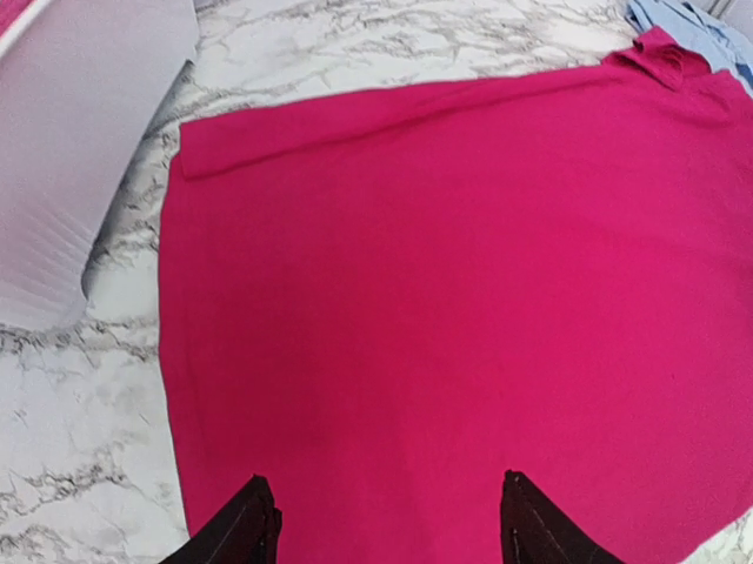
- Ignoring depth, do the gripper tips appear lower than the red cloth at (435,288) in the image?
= yes
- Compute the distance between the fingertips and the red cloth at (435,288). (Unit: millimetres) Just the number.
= 161
